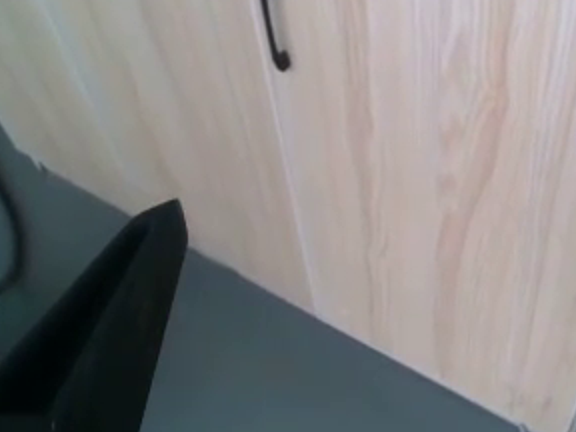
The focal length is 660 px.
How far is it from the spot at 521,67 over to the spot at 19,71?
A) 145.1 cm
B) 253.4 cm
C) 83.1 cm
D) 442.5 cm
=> C
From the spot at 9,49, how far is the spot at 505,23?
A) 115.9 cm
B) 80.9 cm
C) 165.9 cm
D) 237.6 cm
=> B
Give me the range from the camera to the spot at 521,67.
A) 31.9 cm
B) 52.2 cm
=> B
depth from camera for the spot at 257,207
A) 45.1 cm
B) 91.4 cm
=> B
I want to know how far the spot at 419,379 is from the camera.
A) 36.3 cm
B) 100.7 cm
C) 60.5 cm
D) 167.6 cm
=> B
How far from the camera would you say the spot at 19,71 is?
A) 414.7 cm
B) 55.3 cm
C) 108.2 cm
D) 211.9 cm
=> C
